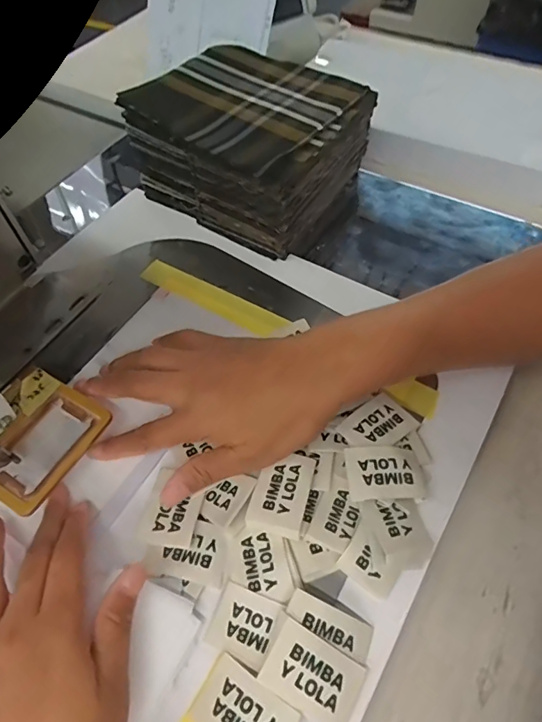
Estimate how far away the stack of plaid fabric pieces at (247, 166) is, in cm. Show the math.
Opposite edges: (116, 100), (357, 179)
Actual size ≈ 23.2 cm
Apparent size = √((357 - 116)² + (179 - 100)²) = 254 px
Focal length ≈ 470 px
Depth = focal length × actual size / apparent size = 470 × 23.2 / 254 = 42.9 cm
